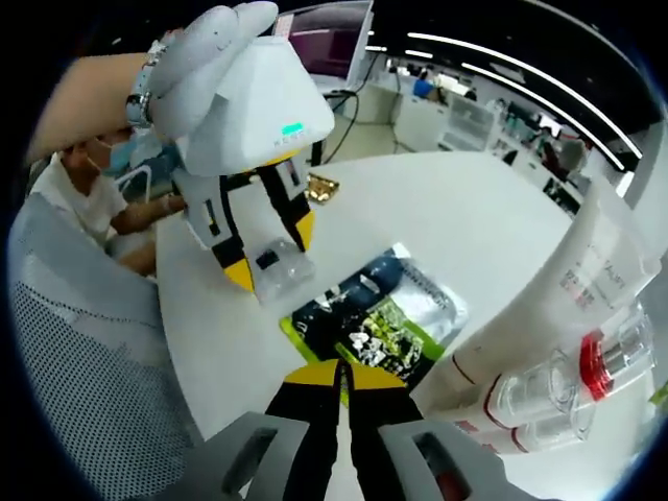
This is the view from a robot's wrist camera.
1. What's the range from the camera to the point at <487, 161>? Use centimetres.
65.2 cm
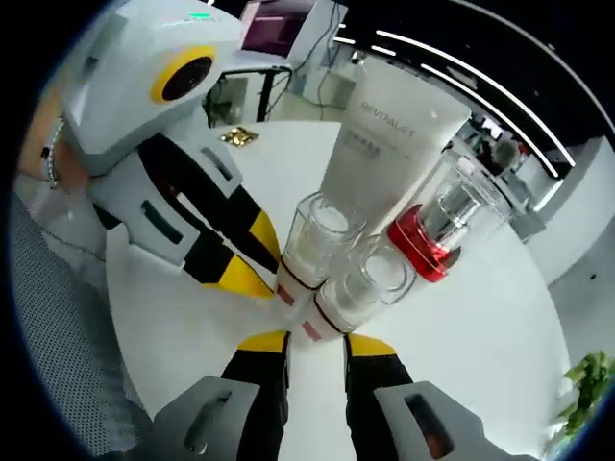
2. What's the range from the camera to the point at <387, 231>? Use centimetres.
9.2 cm
